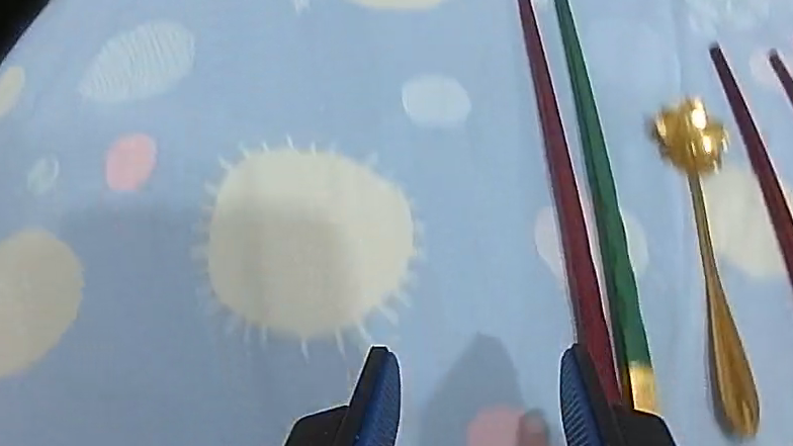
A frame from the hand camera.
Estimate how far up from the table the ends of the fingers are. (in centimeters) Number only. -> 2.3
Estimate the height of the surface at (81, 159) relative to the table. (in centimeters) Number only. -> 0.0
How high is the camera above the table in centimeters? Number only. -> 14.7
